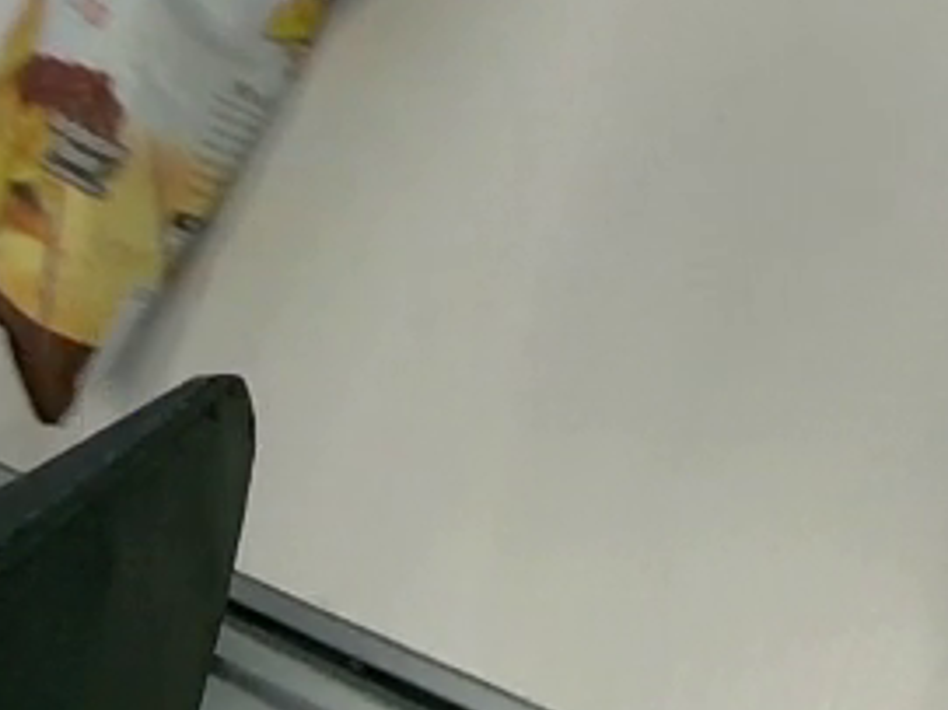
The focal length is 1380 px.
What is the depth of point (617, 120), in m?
0.518
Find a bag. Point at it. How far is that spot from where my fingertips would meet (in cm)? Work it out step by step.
Where the fingertips would meet: at (613, 414), depth ≈ 14.9 cm
Bag: at (176, 1), depth ≈ 56.9 cm
Ahead = object depth - fingertip depth = 56.9 - 14.9 = 42.0 cm
Right of the fingertips ≈ -18.7 cm
Down from the fingertips ≈ -11.7 cm
Total distance = √(ahead² + right² + down²) = √(42.0² + (-18.7)² + (-11.7)²) = 47.4 cm
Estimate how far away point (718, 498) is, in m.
0.451
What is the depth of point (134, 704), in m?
0.116
